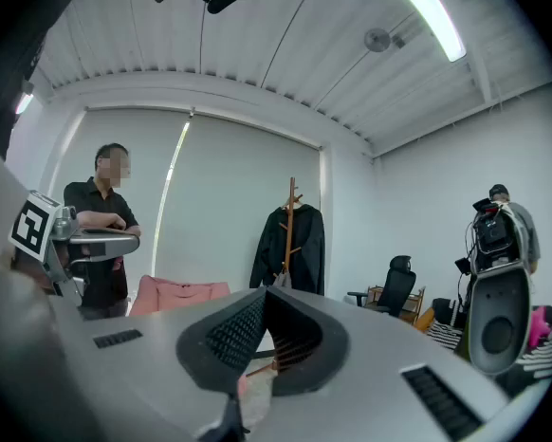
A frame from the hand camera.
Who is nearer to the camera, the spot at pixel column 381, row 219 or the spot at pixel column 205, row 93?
the spot at pixel column 205, row 93
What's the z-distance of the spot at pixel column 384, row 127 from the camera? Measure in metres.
approximately 1.67 m
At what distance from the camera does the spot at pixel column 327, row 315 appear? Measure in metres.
approximately 0.07 m
